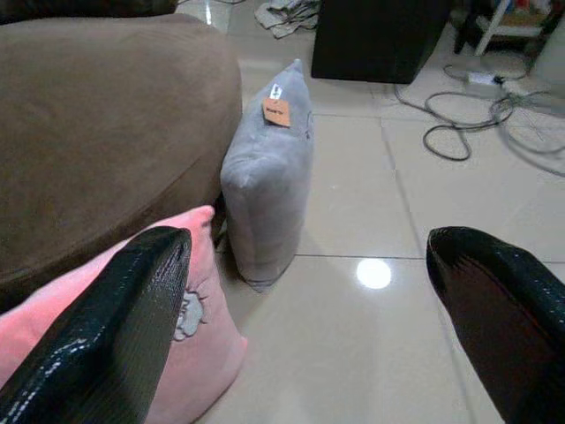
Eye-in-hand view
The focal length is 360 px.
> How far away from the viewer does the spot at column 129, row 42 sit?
I'd estimate 58.9 cm.
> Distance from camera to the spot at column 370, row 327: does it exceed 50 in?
No
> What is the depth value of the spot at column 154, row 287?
7.5 cm or so.
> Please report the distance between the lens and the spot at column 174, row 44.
The depth is 60.7 cm.
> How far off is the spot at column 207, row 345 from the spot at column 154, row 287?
Straight line: 42.1 cm.
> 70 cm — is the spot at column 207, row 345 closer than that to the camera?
Yes
